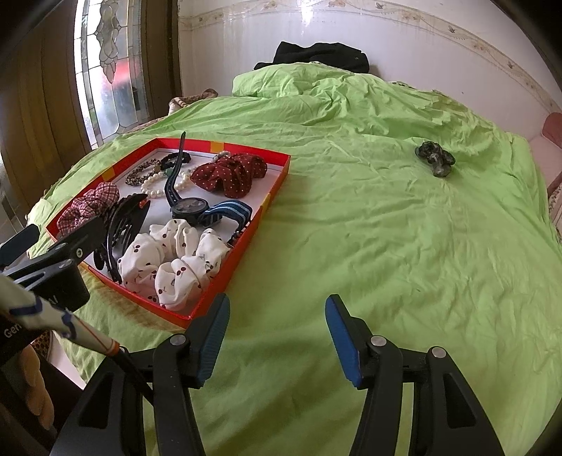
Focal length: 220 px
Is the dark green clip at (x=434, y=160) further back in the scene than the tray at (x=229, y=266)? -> yes
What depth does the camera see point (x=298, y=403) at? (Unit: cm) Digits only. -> 10.8
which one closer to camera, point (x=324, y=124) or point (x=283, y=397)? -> point (x=283, y=397)
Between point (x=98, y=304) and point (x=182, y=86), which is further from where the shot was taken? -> point (x=182, y=86)
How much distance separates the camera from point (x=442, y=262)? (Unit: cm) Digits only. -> 20.1
